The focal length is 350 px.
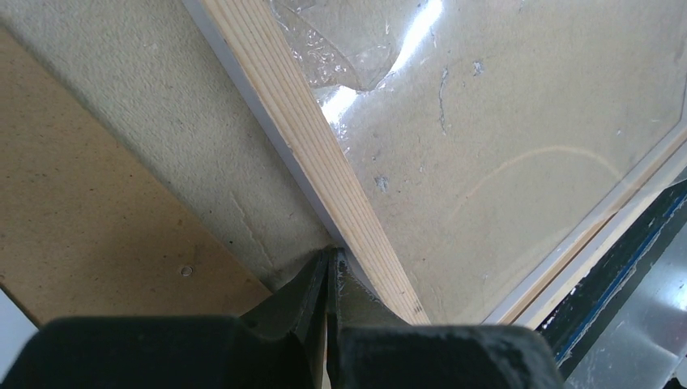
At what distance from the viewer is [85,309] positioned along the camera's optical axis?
0.10 meters

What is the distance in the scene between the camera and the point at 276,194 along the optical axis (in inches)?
5.09

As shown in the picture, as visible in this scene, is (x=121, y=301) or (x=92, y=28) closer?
(x=92, y=28)

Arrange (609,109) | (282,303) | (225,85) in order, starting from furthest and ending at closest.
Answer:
(609,109) > (225,85) > (282,303)

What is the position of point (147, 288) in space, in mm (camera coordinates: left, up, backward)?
(66, -29, -113)

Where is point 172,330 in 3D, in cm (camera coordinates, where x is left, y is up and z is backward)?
(1.6, -1.2, -3.2)

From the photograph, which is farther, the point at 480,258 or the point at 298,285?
the point at 480,258

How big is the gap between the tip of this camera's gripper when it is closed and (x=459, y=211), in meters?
0.08

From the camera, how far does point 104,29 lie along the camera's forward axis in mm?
89

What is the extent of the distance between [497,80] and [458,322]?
150 mm

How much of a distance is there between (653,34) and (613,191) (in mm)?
115

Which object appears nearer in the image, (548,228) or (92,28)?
(92,28)

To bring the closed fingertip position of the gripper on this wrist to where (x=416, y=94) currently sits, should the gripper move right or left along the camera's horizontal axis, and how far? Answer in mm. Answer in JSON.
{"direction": "right", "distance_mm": 37}

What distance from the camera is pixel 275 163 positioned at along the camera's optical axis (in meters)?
0.12

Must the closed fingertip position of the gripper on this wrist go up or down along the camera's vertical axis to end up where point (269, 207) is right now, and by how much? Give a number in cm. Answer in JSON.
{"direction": "up", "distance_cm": 2.1}

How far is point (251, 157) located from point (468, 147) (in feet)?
0.36

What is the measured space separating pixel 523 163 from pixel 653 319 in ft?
1.38

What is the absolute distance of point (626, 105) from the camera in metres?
0.24

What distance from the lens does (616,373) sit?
44.2cm

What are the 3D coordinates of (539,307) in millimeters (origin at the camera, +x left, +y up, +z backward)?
(-146, -84, -264)

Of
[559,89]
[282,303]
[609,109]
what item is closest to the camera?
[282,303]

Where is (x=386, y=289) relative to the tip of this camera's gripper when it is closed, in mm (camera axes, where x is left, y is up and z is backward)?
(-24, -16, -7)

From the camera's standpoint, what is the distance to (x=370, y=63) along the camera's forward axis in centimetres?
13.2

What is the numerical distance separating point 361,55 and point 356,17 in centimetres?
1.3

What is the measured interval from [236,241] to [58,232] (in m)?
0.05

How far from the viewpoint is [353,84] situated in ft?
0.43

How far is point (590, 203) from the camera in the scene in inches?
10.52
